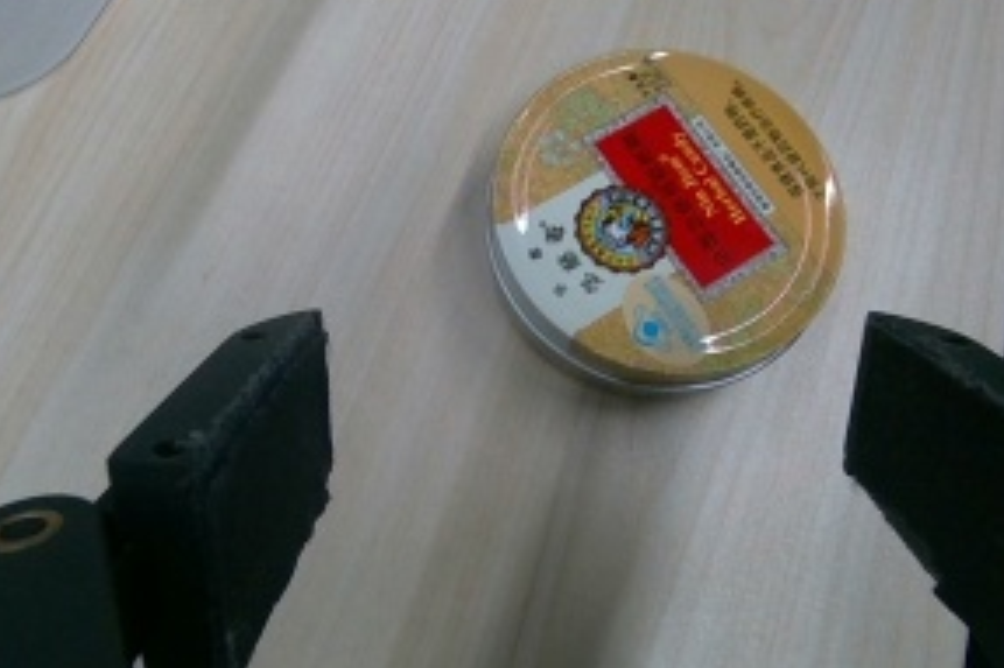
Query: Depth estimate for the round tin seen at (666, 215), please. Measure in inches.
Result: Roughly 5.8 inches from the viewpoint.
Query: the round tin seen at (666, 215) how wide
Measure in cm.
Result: 6.9 centimetres, roughly.
